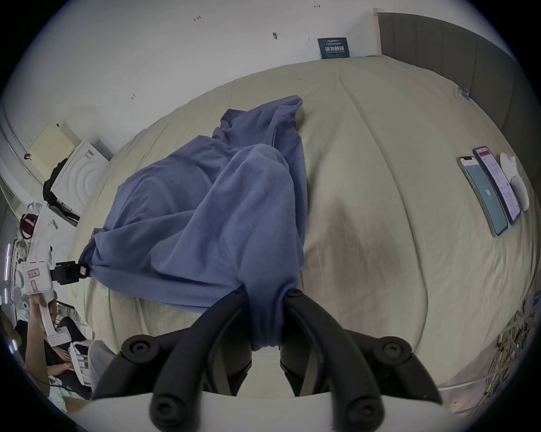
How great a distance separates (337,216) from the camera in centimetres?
16.6

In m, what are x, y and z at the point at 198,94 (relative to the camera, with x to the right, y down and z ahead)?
(-0.443, -0.748, 0.770)

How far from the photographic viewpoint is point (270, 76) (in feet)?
1.61

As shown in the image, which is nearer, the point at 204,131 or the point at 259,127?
the point at 259,127

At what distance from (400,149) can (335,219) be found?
0.515ft

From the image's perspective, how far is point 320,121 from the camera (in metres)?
0.25

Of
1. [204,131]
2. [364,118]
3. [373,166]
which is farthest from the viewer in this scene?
[204,131]

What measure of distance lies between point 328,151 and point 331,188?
0.07m

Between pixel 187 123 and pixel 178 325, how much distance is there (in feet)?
1.81

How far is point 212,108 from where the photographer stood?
0.44 meters

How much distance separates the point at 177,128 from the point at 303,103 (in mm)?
429

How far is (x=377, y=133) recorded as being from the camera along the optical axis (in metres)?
0.20

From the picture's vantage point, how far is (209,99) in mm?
538

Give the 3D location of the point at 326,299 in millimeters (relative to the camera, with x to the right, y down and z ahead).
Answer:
(51, 76, 133)

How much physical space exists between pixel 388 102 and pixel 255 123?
0.927ft

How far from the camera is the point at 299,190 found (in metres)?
0.18

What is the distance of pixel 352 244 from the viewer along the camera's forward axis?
0.15m

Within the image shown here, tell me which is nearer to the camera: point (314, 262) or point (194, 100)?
point (314, 262)

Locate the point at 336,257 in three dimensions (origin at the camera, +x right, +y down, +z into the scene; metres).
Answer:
(0.064, 0.040, 0.148)

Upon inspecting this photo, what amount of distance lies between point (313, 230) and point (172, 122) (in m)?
0.73

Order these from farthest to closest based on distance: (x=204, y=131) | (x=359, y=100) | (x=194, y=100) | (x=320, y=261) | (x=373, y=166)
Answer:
1. (x=194, y=100)
2. (x=204, y=131)
3. (x=359, y=100)
4. (x=373, y=166)
5. (x=320, y=261)

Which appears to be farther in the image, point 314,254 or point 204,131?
point 204,131

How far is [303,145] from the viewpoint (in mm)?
230
